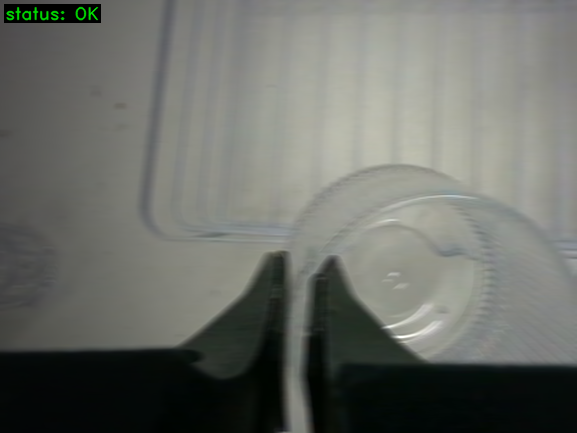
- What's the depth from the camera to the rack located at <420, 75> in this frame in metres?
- About 0.37 m.
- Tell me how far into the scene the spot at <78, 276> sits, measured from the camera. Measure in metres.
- Around 0.41 m.
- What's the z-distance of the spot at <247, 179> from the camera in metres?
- It's 0.39 m away.
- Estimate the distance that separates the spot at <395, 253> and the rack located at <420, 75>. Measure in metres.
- Roughly 0.24 m.
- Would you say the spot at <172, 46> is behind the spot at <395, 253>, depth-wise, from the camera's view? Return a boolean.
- true
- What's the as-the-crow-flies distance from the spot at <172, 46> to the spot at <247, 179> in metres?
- Straight line: 0.14 m.
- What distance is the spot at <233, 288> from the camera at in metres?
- It's roughly 0.38 m from the lens.
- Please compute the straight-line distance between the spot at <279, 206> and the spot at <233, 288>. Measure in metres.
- Best guess: 0.07 m.
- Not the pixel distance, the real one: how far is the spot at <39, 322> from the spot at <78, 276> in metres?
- Approximately 0.05 m.
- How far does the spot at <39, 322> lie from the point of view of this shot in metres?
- Maybe 0.41 m.
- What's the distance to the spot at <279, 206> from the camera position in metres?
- It's about 0.38 m away.
